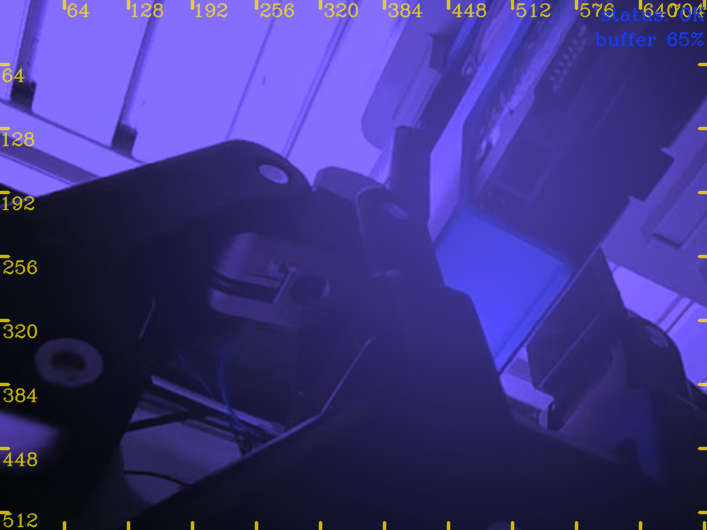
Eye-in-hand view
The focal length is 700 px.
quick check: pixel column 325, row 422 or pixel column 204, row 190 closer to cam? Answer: Looks like pixel column 325, row 422.
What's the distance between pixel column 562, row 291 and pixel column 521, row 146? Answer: About 2.6 centimeters, straight-line.
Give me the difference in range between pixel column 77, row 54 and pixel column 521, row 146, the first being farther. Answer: 16.4 centimeters more distance.
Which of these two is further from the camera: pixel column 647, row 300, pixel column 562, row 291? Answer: Pixel column 647, row 300 is further.
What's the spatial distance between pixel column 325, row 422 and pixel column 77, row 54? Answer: Somewhere around 23.5 centimeters.
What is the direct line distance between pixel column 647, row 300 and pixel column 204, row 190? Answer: Approximately 24.3 centimeters.
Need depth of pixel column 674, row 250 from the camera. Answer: About 26.3 centimeters.
